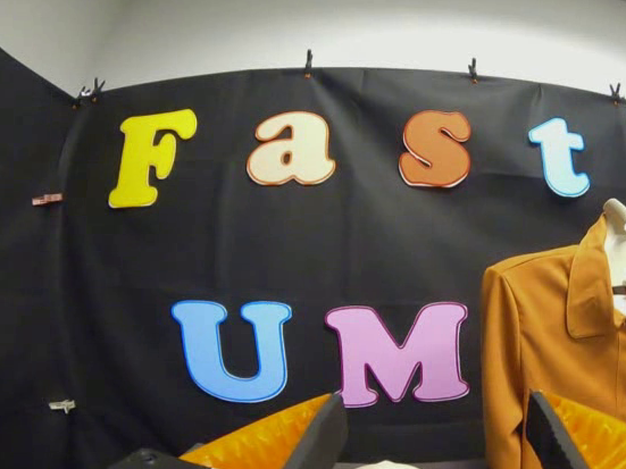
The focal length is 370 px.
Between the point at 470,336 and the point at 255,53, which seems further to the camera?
the point at 255,53

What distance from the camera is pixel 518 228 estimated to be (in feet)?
2.97

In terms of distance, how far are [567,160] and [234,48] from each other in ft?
3.90

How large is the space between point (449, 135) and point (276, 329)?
2.505ft

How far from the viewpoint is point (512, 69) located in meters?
1.02

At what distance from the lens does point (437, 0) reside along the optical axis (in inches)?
43.90

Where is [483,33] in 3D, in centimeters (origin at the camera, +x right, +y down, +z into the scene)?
(54.4, -85.4, 106.2)

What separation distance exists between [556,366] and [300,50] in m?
1.21

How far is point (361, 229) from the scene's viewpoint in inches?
37.15

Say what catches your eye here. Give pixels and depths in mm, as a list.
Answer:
- rust-orange buttoned shirt (602, 361): 320 mm

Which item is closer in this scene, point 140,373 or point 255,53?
point 140,373

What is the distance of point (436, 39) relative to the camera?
107.0 cm

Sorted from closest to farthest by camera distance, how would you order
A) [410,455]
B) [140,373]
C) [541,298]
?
[541,298] → [410,455] → [140,373]

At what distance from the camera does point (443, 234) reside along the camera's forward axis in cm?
92.4

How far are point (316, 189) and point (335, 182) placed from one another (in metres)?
0.05

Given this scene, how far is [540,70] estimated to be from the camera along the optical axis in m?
1.01

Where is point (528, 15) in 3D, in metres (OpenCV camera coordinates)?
(0.769, -1.051, 1.069)

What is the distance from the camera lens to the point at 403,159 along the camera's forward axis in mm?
968
